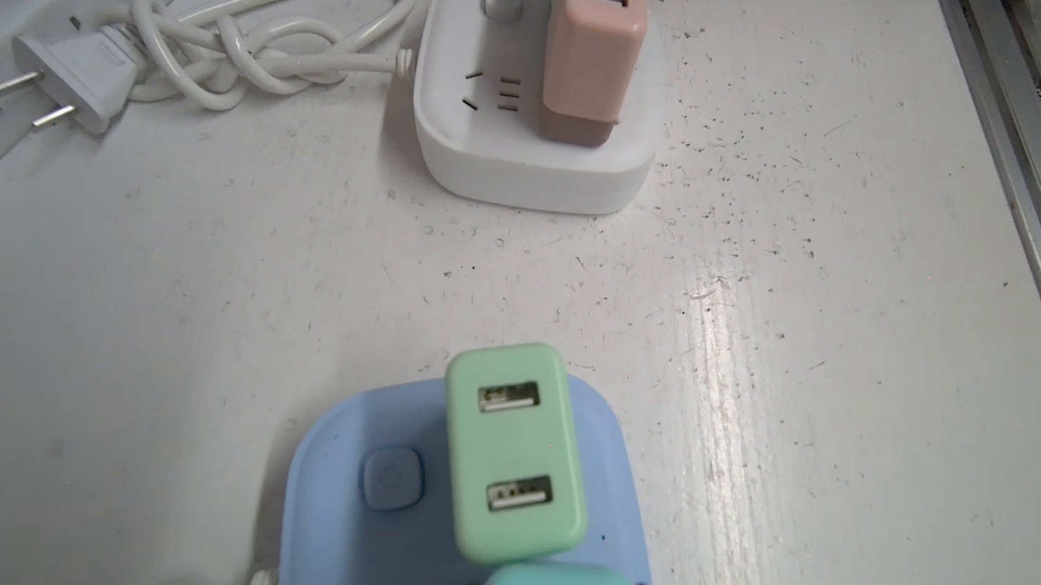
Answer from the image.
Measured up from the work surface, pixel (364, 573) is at 3 centimeters.
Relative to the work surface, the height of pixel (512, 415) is 8 centimeters.
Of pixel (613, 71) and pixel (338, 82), pixel (613, 71) is higher.
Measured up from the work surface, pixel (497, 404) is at 7 centimeters.
